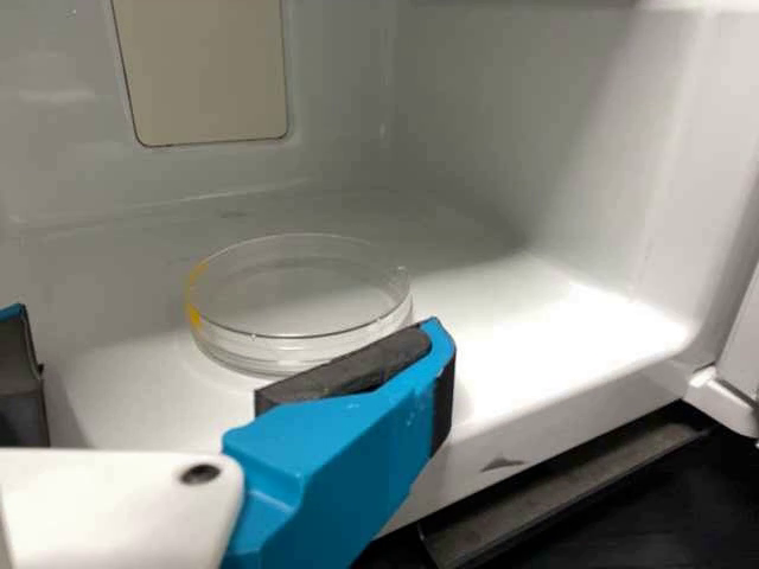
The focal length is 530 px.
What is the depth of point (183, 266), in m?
0.296
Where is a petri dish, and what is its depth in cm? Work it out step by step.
Position in the image: (300, 296)
Opposite edges: (192, 333), (395, 265)
Apparent size = sqrt((395 - 192)^2 + (333 - 265)^2) = 214 px
Actual size ≈ 10.1 cm
Distance = focal length * actual size / apparent size = 530 * 10.1 / 214 = 25.0 cm
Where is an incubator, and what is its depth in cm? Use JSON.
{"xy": [546, 141], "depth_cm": 29.0}
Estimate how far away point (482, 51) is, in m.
0.323
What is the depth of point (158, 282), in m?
0.278
